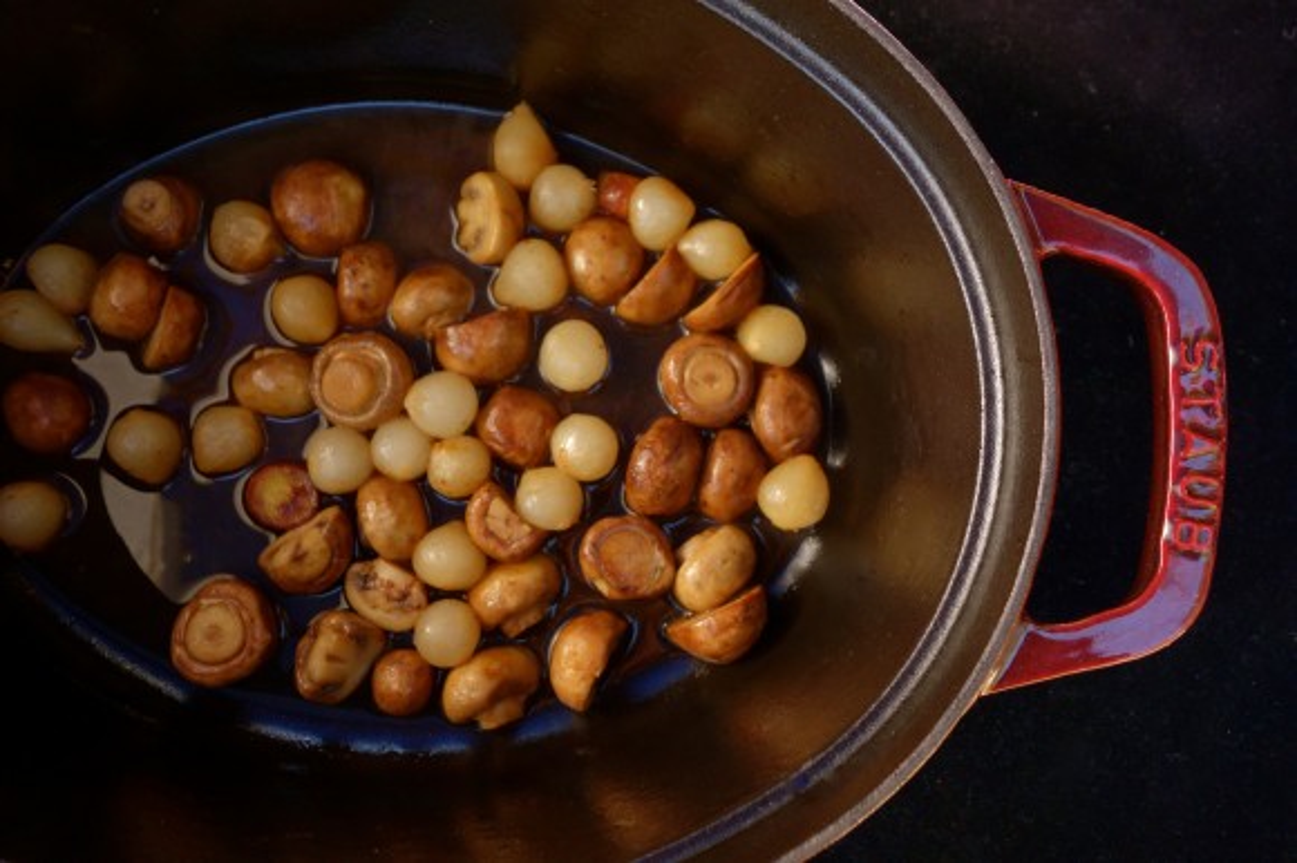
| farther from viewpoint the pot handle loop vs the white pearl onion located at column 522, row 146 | The white pearl onion |
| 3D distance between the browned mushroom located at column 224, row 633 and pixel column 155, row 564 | 3.3 cm |
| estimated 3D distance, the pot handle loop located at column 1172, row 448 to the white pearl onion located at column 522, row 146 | 20.0 cm |
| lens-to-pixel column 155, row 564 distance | 53.6 cm |
